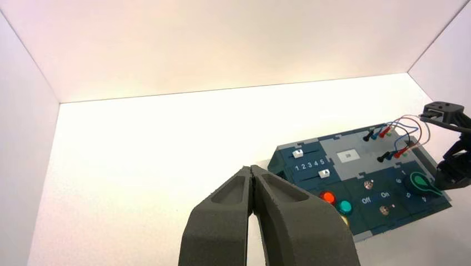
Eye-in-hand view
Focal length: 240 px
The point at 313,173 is 9 cm above the table.
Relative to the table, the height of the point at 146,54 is 14 cm.
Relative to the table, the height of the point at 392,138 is 9 cm.
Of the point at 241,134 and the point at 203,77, the point at 203,77 is higher.
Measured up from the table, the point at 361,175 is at 9 cm.
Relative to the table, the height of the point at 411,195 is 9 cm.
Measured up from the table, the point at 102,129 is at 0 cm.
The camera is 51 cm above the table.
